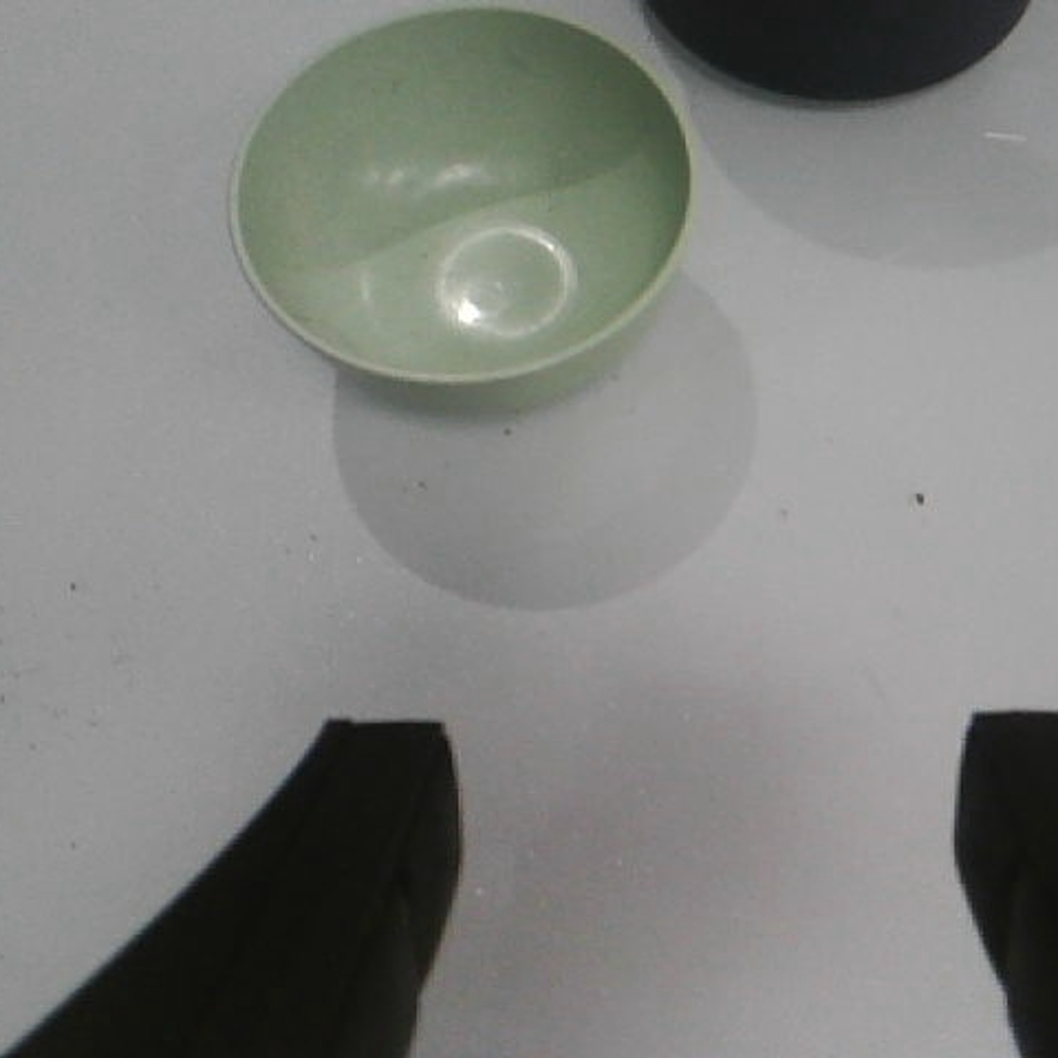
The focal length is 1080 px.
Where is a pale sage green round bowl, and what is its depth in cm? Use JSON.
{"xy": [463, 192], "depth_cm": 38.8}
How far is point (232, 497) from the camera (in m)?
0.336
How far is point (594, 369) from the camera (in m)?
0.324
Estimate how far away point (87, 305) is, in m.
0.365
